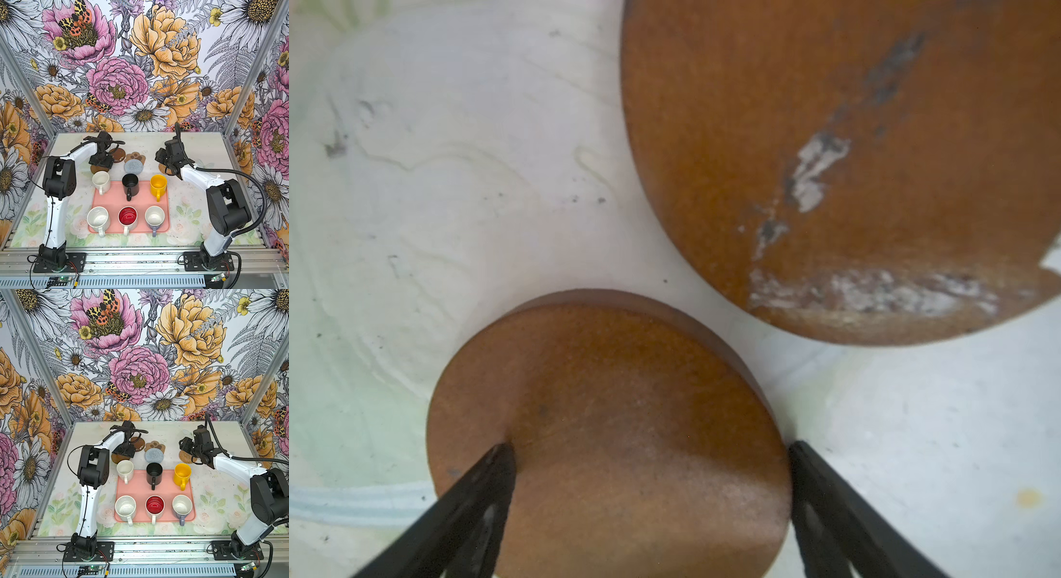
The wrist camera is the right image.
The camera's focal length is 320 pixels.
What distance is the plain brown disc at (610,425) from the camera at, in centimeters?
8.8 cm.
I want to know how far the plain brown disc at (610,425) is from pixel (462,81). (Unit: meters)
0.092 m.
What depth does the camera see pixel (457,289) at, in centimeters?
9.3 cm.
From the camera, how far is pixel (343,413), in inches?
4.3 in.
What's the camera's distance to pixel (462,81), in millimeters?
77 mm.
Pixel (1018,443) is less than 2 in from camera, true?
No.
